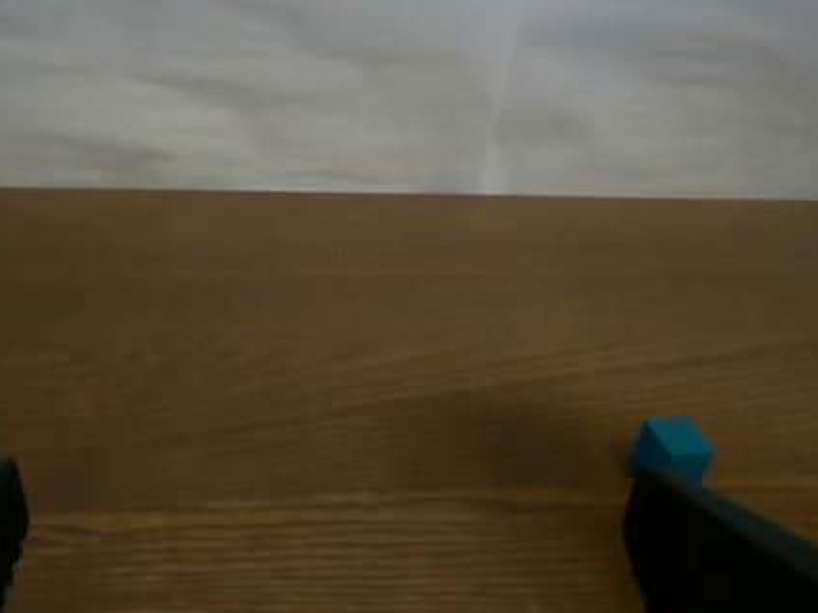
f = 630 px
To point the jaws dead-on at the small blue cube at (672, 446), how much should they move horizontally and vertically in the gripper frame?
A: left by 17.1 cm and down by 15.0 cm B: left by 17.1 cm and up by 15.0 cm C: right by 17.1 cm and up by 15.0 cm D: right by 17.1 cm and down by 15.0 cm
D: right by 17.1 cm and down by 15.0 cm
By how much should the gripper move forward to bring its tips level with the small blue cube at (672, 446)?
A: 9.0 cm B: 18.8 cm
B: 18.8 cm
